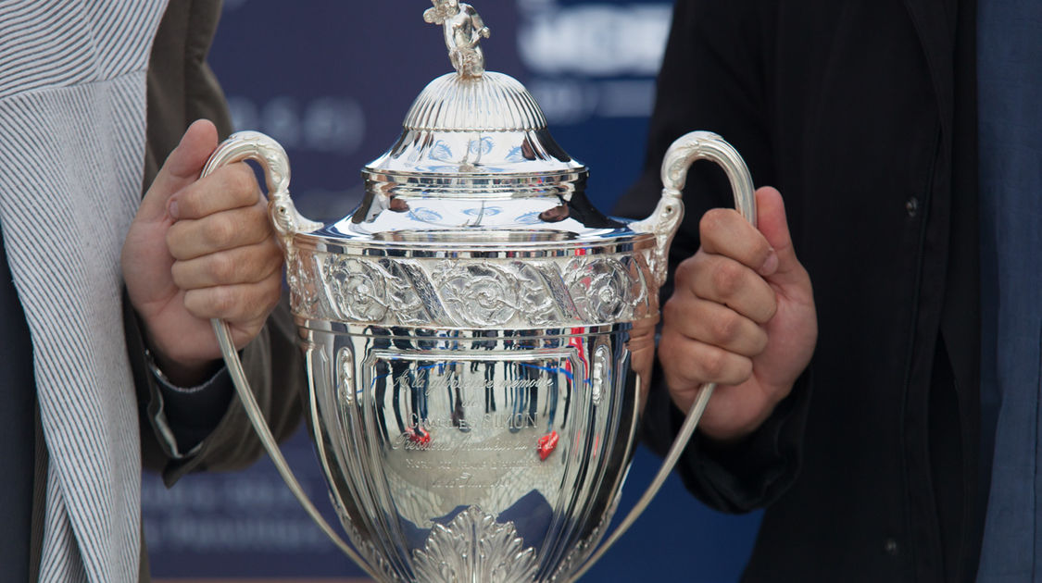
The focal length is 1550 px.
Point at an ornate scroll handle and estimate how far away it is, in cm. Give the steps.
Position in the image: (676, 183)
Opposite edges: (650, 266), (726, 142)
Size in the image = √((726 - 650)² + (266 - 142)²) = 145 px
Real size ≈ 7.8 cm
Depth = focal length × real size / size in the image = 1550 × 7.8 / 145 = 83.4 cm
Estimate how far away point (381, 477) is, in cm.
82.1
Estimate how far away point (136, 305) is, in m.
0.864
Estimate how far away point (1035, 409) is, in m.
0.917
